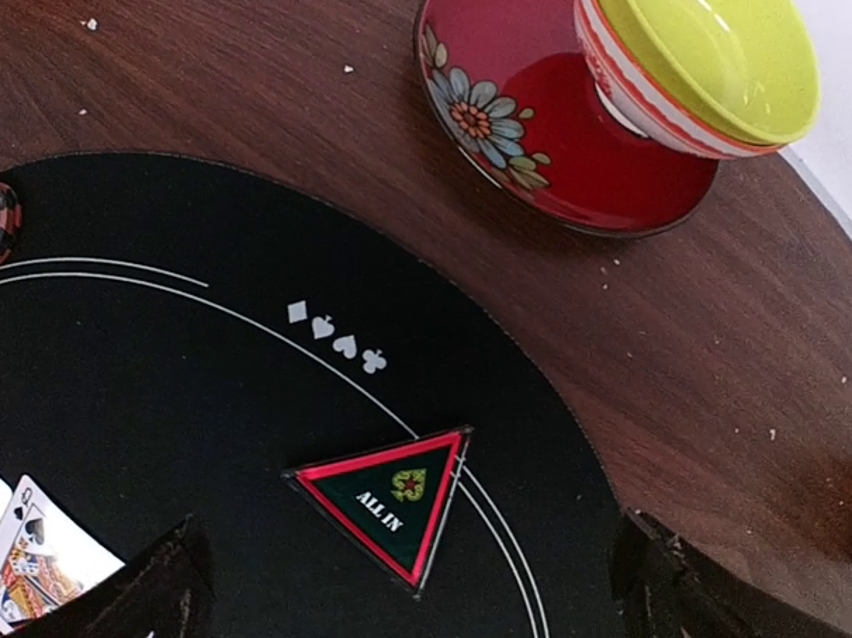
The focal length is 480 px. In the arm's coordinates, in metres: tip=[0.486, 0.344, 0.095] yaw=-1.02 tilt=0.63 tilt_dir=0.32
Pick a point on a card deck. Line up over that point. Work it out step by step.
Card deck: at (41, 561)
Spot straight below the gripper: (384, 489)
Offset right in the picture ≈ -0.145 m
Offset up in the picture ≈ -0.043 m
Picture right, in the arm's axes = (cos(yaw), sin(yaw)) = (cos(-1.02), sin(-1.02)) = (0.523, -0.852)
Picture up, in the arm's axes = (-sin(yaw), cos(yaw)) = (0.852, 0.523)
Move = offset right · picture right + offset up · picture up = -0.145 · (0.523, -0.852) + (-0.043) · (0.852, 0.523) = (-0.112, 0.101) m
Target = tip + move = (0.486, 0.344) + (-0.112, 0.101) = (0.374, 0.445) m
Distance to move = √((-0.112)² + 0.101²) = 0.151 m
Lined up before moving (within 0.02 m)? 0.151 ≥ 0.02, so no
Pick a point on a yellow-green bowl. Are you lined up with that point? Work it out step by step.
Yellow-green bowl: at (716, 30)
Spot straight below the gripper: (384, 489)
Offset right in the picture ≈ 0.144 m
Offset up in the picture ≈ 0.184 m
Picture right, in the arm's axes = (cos(yaw), sin(yaw)) = (cos(-1.02), sin(-1.02)) = (0.523, -0.852)
Picture up, in the arm's axes = (-sin(yaw), cos(yaw)) = (0.852, 0.523)
Move = offset right · picture right + offset up · picture up = 0.144 · (0.523, -0.852) + 0.184 · (0.852, 0.523) = (0.232, -0.026) m
Target = tip + move = (0.486, 0.344) + (0.232, -0.026) = (0.718, 0.318) m
Distance to move = √(0.232² + (-0.026)²) = 0.233 m
Lined up (within 0.02 m)? 0.233 ≥ 0.02, so no
